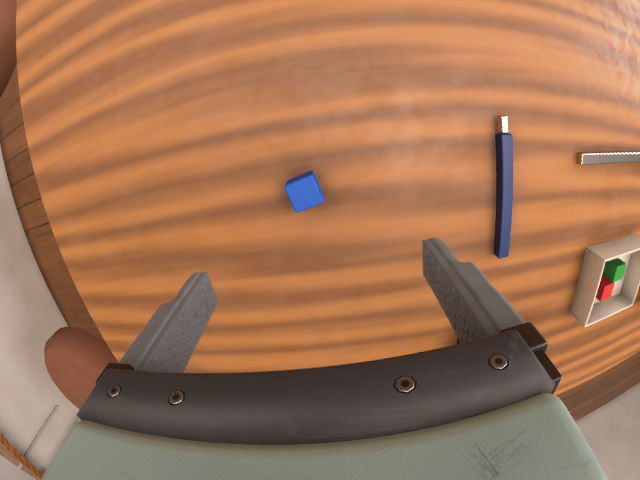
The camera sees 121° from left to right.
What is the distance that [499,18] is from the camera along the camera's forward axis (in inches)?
9.13

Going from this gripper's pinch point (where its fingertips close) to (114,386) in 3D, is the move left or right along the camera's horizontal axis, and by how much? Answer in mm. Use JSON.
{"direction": "left", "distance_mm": 51}

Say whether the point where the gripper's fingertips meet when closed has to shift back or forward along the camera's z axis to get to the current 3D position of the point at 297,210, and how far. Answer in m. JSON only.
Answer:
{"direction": "forward", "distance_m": 0.141}

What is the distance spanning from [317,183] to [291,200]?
0.031 metres

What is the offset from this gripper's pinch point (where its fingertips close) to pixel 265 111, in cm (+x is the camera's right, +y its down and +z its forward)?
(-5.2, -14.6, 13.1)

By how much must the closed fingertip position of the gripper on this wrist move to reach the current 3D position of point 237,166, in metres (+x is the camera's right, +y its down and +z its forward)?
(-0.084, -0.094, 0.153)

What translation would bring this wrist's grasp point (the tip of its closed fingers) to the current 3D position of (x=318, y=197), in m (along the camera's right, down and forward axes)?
(0.002, -0.058, 0.135)

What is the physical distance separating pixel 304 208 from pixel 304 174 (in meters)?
0.035

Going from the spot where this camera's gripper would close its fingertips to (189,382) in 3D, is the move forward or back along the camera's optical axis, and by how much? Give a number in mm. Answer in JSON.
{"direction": "back", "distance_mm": 90}

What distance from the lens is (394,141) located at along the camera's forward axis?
29.4 centimetres

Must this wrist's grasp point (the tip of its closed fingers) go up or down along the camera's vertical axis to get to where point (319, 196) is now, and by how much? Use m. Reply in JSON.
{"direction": "up", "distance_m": 0.058}

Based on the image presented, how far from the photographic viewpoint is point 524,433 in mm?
35

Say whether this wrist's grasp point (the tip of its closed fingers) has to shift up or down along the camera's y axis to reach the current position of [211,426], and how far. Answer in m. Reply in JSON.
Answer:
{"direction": "down", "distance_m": 0.020}

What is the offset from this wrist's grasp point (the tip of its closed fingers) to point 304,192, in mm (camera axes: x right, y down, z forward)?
(-12, -62, 134)

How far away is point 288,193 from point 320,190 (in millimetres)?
33

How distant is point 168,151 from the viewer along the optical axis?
29.7 cm

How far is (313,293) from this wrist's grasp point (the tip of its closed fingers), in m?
0.218

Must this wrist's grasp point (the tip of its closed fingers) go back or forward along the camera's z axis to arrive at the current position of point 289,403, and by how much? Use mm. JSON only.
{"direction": "back", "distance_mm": 97}

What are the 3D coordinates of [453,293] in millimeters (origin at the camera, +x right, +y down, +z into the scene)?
(50, 20, 106)

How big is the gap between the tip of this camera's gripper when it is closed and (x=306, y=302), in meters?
0.226
